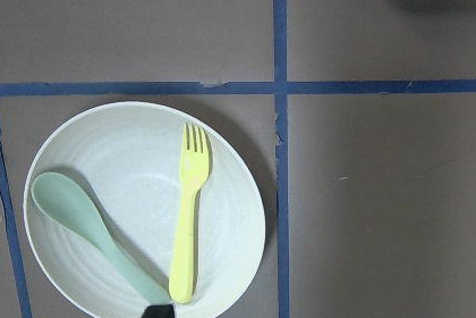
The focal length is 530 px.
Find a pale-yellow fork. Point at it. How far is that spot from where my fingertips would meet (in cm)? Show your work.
Where the fingertips would meet: at (334, 316), depth ≈ 15.9 cm
Pale-yellow fork: at (187, 215), depth ≈ 43.6 cm
Forward = object depth − fingertip depth = 43.6 − 15.9 = 27.7 cm
Right of the fingertips ≈ -10.1 cm
Down from the fingertips ≈ -1.6 cm
Straight-line distance = √(forward² + right² + down²) = √(27.7² + (-10.1)² + (-1.6)²) = 29.5 cm
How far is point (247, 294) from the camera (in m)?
0.47
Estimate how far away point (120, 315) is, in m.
0.46
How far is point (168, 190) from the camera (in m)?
0.44
